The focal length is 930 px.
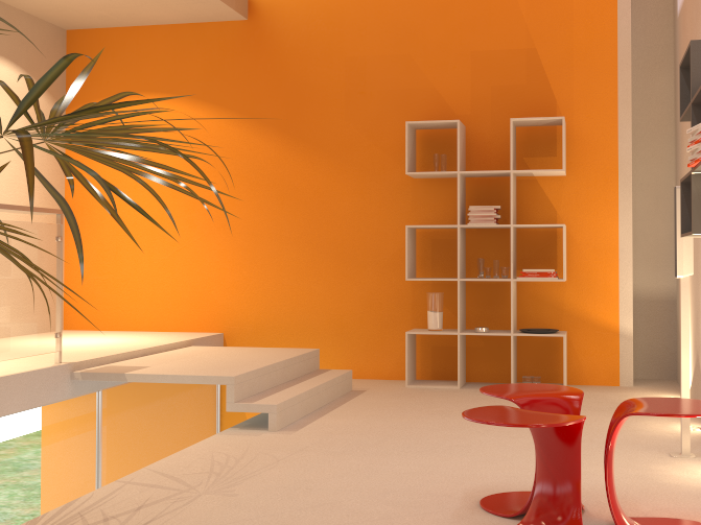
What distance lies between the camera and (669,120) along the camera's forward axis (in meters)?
7.31

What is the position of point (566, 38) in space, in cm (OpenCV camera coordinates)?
(167, -173, 703)

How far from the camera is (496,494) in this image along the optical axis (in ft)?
12.2

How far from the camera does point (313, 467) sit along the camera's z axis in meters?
4.31

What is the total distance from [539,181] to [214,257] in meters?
2.74

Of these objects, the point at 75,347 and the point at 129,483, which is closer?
the point at 129,483

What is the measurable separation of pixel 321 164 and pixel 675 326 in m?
3.13

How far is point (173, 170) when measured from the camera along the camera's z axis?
3.26 m

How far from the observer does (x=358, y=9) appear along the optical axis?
24.4 feet

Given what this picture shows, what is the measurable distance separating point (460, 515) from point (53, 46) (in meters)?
6.01

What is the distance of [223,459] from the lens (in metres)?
4.48

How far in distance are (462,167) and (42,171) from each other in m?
3.49

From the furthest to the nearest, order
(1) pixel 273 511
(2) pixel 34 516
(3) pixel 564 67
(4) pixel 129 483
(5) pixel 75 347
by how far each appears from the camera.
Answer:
(3) pixel 564 67 → (5) pixel 75 347 → (2) pixel 34 516 → (4) pixel 129 483 → (1) pixel 273 511

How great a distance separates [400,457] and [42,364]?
2255mm

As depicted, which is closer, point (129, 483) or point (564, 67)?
point (129, 483)

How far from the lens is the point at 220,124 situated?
775 centimetres

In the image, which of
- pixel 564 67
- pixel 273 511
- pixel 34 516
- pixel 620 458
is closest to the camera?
pixel 273 511

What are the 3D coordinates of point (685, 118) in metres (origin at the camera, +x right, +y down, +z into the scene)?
(1.49, -0.64, 4.03)

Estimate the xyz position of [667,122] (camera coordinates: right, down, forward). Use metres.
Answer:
(2.55, -1.13, 7.32)

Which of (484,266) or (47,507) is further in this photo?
(484,266)

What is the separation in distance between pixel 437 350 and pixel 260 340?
1.47m

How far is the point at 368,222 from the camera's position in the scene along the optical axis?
7.43 meters

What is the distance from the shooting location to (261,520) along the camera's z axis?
3438mm
